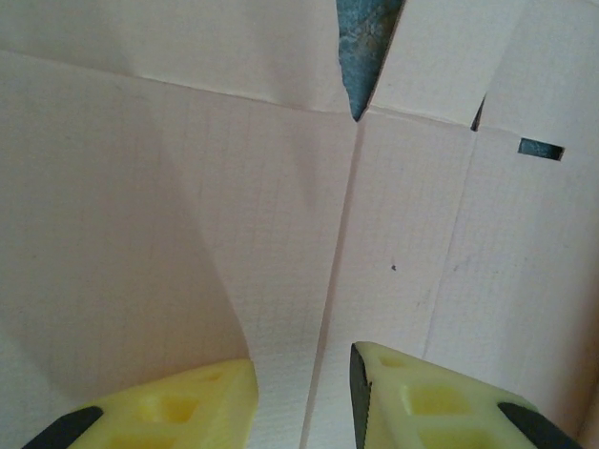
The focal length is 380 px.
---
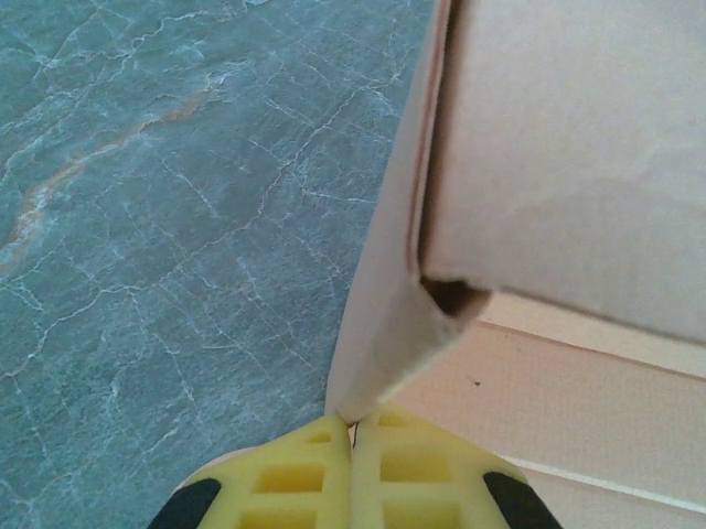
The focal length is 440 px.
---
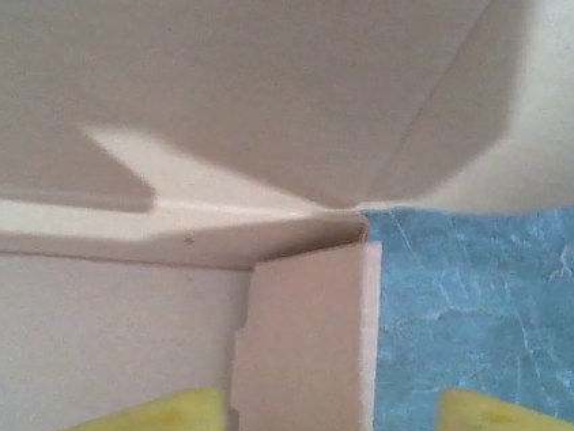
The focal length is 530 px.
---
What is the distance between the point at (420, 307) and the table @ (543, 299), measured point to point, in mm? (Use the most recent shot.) Measured point to point, the point at (420, 307) and the table @ (543, 299) are 41 millimeters apart.
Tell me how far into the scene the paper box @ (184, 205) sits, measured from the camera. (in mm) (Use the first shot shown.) Along the camera's viewing axis, the paper box @ (184, 205) is 78 millimeters out.
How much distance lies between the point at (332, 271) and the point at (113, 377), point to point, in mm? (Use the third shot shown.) Going straight from the point at (332, 271) to the point at (113, 377) covers 66 millimeters.
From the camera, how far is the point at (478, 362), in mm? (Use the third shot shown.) The distance between the lens and the point at (478, 362) is 151 millimeters.
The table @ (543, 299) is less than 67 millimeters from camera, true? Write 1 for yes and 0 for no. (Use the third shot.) 0
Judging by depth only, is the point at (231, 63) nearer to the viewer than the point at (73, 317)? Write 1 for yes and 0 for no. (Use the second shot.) 0
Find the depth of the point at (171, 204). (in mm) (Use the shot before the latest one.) The depth of the point at (171, 204) is 141 millimeters.
